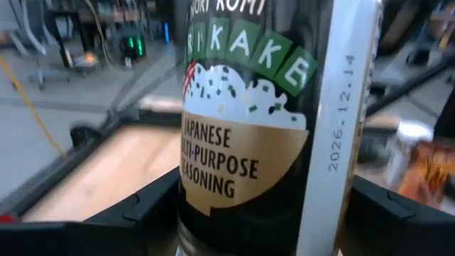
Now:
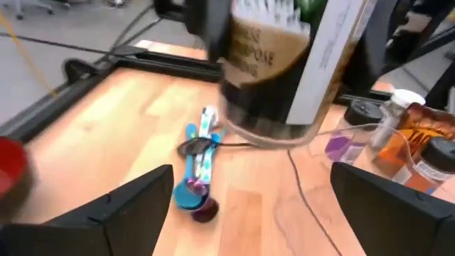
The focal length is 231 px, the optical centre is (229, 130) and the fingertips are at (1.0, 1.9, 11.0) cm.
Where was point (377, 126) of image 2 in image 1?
[386, 166]
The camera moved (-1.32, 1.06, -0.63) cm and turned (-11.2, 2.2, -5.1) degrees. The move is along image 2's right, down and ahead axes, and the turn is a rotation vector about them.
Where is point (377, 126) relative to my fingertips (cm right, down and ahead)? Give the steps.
Same point in image 1: (386, 166)
Lens distortion: small
Corrected for the turn = (386, 166) rotated by (11.2, -2.2, 5.1) degrees = (369, 133)
Parallax in x = 369 - 377 = -8 px, too small to triangulate
Depth by eye ≈ 30.1 cm
Right of the camera ≈ 19.5 cm
Down from the camera ≈ -0.6 cm
Offset = (right, down, depth) - fingertips = (19.5, -0.6, 30.1) - (1.0, 1.9, 11.0) = (18.5, -2.5, 19.1) cm
If I closed now, would that point be between the fingertips? no
